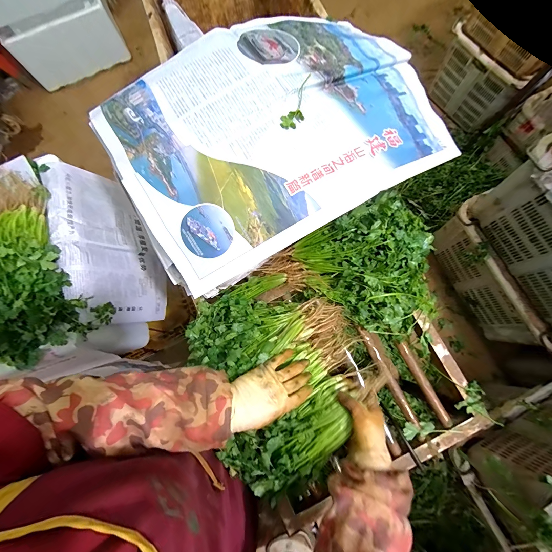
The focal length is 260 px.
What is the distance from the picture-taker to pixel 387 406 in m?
0.834

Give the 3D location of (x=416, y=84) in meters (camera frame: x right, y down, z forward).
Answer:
(0.257, -0.351, 0.469)

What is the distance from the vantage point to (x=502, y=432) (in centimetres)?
85.2

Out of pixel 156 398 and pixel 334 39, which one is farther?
pixel 334 39

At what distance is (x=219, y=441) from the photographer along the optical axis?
0.341 meters

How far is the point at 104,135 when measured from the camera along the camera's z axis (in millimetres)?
399

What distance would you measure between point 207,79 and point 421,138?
0.360m

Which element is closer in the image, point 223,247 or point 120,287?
point 223,247

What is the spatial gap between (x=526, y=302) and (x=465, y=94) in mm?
1278

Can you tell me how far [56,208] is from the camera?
541mm

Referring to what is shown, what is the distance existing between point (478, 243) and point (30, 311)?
1.384m

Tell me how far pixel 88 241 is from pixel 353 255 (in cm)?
54.2

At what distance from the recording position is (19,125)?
5.512 feet

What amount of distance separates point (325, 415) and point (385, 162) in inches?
16.71

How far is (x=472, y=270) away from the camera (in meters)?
1.117

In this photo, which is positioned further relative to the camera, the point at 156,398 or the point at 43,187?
the point at 43,187

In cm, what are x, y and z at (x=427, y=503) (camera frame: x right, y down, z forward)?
(56.3, 84.7, 93.8)

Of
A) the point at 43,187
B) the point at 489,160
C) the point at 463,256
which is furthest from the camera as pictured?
the point at 489,160

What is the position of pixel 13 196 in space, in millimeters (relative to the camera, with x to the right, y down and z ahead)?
(-546, -165, 547)

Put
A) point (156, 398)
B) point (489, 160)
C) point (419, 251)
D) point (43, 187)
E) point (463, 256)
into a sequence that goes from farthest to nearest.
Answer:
point (489, 160) > point (463, 256) > point (43, 187) > point (419, 251) > point (156, 398)

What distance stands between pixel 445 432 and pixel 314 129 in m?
0.604

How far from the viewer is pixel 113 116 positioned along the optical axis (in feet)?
1.309

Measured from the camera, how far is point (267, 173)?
0.364 m
